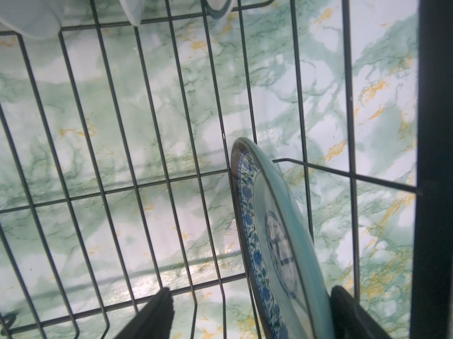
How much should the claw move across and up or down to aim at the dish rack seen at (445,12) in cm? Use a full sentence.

The planar move that aligns the end effector with the dish rack is 5.7 cm right and 10.1 cm up.

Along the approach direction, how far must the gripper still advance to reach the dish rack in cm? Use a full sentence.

The along-axis distance from the fingertips to the dish rack works out to 1.3 cm.

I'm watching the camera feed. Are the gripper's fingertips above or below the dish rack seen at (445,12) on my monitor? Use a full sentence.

In the frame, the gripper's fingertips are below the dish rack seen at (445,12).

